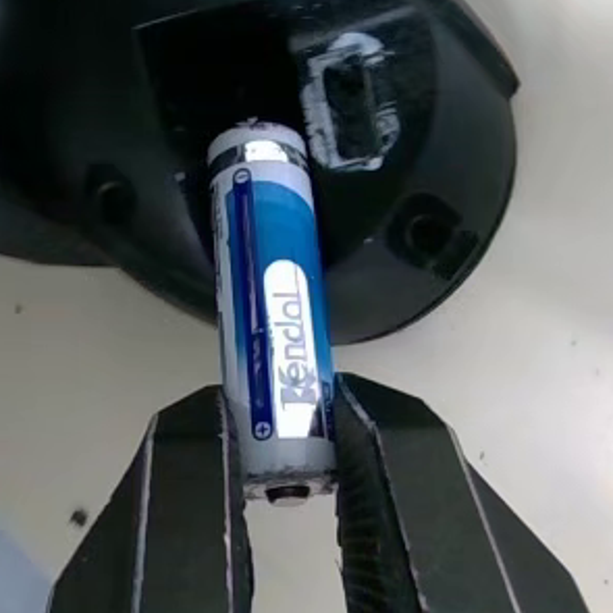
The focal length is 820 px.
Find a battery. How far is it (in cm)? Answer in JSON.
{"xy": [277, 375], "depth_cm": 9.3}
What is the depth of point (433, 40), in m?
0.10
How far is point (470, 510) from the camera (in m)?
0.07
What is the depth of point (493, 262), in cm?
11.8
